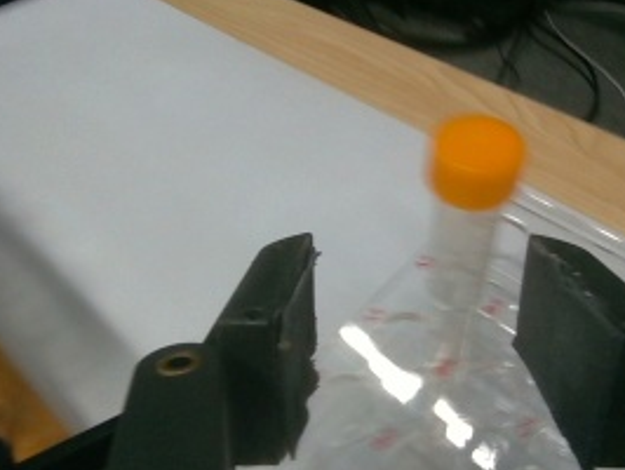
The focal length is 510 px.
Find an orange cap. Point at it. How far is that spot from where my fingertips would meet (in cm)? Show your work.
Where the fingertips would meet: at (408, 278), depth ≈ 11.2 cm
Orange cap: at (478, 149), depth ≈ 10.7 cm
Ahead = object depth − fingertip depth = 10.7 − 11.2 = -0.5 cm
Right of the fingertips ≈ 1.4 cm
Down from the fingertips ≈ -2.7 cm
Total distance = √(ahead² + right² + down²) = √((-0.5)² + 1.4² + (-2.7)²) = 3.1 cm
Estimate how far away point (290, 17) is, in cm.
44.0
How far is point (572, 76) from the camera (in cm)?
143.1
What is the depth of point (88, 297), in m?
0.236
